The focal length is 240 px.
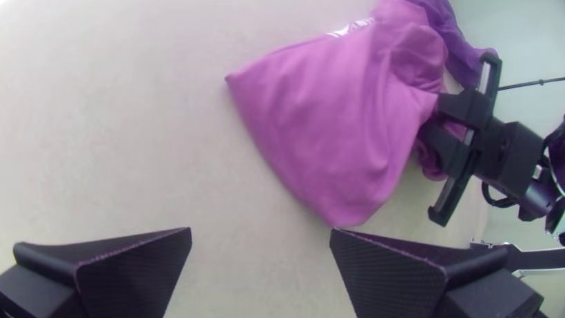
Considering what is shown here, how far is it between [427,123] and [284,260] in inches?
6.29

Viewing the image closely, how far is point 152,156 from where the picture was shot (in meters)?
0.12

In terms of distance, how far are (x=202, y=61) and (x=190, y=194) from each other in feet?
0.28

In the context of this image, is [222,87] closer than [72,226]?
No

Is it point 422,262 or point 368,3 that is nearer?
point 422,262

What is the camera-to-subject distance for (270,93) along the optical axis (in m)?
0.14

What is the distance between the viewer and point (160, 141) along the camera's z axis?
0.400 feet

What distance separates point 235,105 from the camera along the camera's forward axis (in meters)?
0.15

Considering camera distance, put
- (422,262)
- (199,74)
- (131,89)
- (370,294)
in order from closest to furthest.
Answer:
(422,262) < (370,294) < (131,89) < (199,74)

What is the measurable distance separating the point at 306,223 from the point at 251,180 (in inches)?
2.07

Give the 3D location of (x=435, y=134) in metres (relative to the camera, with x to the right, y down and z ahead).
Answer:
(0.128, -0.022, 0.168)

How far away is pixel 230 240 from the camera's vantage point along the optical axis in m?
0.14

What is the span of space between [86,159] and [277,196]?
0.12 meters

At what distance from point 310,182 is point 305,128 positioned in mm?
33

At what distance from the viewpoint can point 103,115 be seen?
0.346ft

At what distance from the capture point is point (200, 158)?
0.13m

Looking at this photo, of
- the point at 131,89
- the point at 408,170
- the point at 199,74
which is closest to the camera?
the point at 131,89

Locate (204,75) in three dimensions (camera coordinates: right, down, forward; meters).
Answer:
(-0.048, -0.053, 0.138)

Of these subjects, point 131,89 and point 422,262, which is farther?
point 131,89

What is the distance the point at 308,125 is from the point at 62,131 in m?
0.15

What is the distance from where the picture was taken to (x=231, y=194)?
141 millimetres

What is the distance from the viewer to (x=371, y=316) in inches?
2.71

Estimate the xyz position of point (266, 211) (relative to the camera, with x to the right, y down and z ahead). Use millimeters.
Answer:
(-10, 34, 151)
